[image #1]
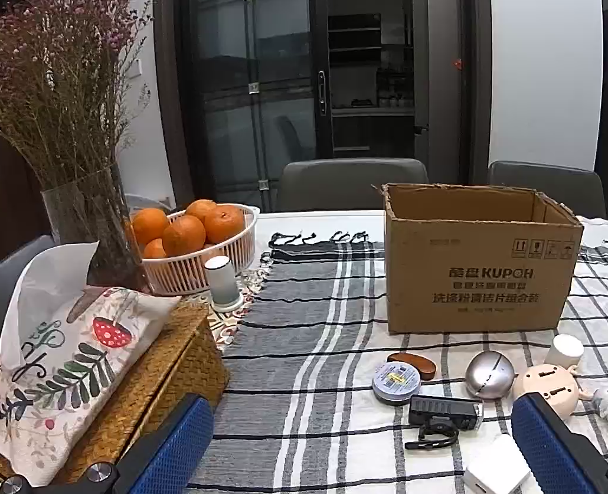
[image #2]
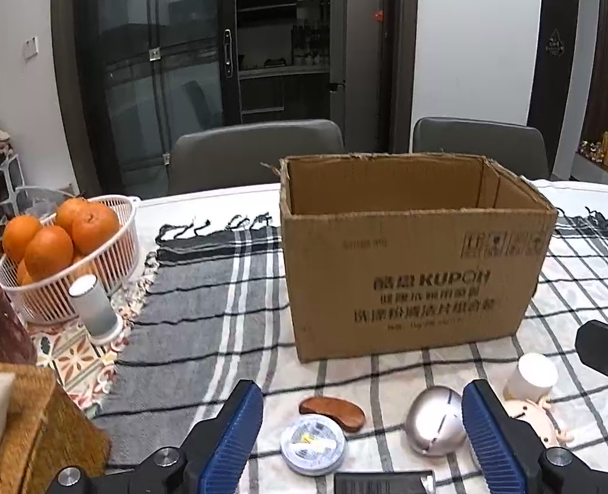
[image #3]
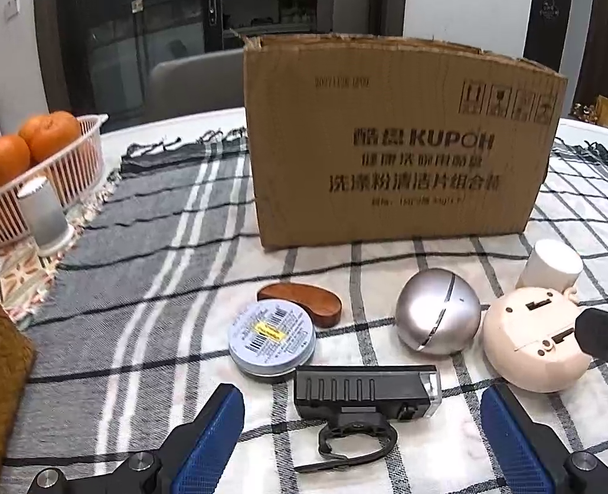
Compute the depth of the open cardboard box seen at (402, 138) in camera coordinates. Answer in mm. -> 228
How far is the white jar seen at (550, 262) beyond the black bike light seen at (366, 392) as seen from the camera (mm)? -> 45
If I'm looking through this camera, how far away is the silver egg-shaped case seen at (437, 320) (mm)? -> 184
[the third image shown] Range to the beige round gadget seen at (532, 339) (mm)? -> 159
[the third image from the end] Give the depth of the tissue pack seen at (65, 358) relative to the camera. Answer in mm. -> 234
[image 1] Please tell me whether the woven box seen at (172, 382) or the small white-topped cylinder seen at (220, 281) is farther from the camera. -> small white-topped cylinder
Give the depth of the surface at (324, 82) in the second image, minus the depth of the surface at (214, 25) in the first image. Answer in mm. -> 1616
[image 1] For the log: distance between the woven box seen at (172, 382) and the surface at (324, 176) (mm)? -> 683
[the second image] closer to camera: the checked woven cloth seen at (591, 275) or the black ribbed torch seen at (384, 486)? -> black ribbed torch
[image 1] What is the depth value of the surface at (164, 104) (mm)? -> 1659
